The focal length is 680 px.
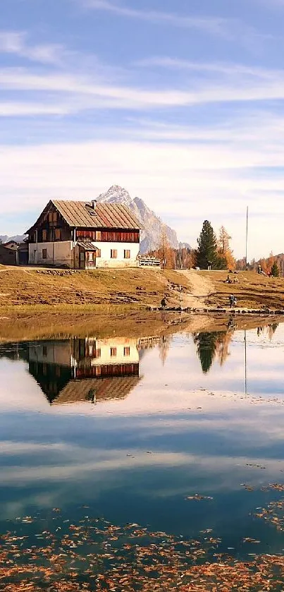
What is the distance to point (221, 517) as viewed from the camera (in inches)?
643

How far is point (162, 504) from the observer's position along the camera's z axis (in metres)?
17.2

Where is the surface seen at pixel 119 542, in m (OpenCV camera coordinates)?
(-0.49, 5.33, 14.71)

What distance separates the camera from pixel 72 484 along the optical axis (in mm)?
18641

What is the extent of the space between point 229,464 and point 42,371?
20.0 m

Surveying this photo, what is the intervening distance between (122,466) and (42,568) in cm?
709

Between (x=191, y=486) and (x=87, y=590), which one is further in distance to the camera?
(x=191, y=486)

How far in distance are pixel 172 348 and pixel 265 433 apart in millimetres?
25824

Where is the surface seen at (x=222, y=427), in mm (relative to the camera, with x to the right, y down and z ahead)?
(3014, 4917, 25531)

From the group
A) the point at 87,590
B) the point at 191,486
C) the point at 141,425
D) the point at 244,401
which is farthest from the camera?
the point at 244,401

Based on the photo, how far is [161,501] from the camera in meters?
17.4

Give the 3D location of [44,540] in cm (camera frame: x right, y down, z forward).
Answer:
(-211, 530, 1479)

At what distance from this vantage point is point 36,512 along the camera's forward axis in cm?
1650

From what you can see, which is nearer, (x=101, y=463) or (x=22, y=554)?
(x=22, y=554)

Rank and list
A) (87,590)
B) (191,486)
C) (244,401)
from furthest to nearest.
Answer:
(244,401) > (191,486) > (87,590)

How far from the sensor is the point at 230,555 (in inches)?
557

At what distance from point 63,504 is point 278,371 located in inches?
984

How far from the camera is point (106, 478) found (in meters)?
19.1

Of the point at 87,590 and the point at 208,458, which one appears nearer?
the point at 87,590

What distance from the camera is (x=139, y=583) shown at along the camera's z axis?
12.9 m

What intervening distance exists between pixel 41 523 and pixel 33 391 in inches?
673

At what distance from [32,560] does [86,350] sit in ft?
115

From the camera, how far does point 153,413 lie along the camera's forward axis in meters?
28.2
